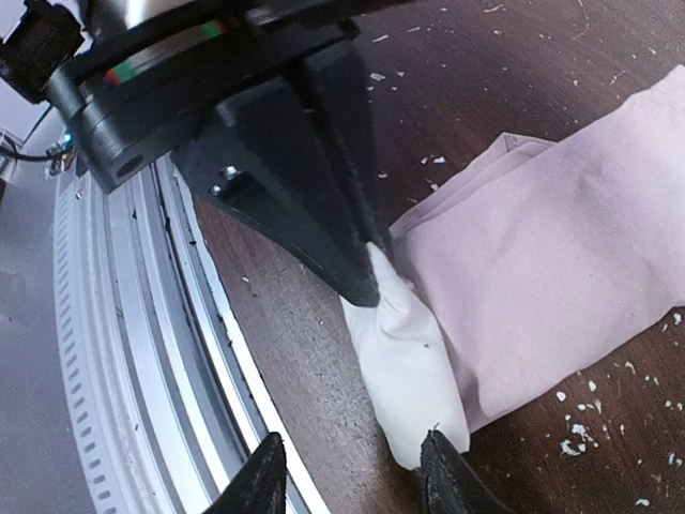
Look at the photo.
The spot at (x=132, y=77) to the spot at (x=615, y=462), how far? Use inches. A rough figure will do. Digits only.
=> 7
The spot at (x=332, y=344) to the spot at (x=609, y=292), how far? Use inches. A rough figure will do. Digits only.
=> 5
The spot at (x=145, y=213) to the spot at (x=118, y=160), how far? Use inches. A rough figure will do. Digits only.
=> 8
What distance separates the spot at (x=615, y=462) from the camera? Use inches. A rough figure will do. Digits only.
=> 4
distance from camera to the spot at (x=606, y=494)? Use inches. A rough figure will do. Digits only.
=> 4
